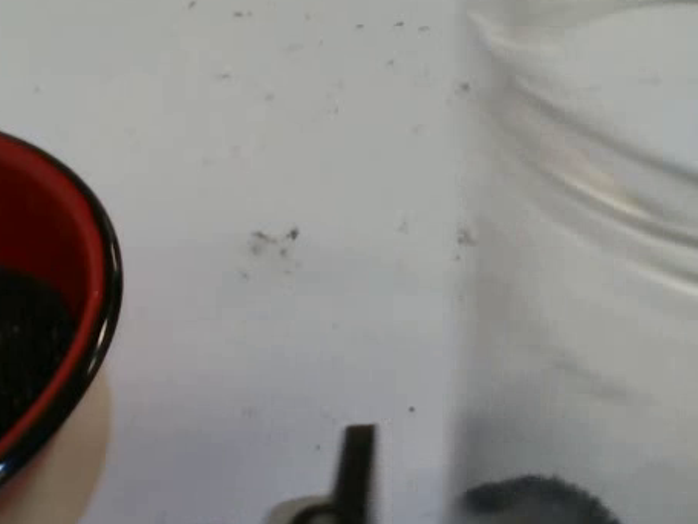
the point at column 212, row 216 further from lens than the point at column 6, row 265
Yes.

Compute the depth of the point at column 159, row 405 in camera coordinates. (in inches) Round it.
About 11 in.

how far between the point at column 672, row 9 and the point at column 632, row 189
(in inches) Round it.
About 5 in.

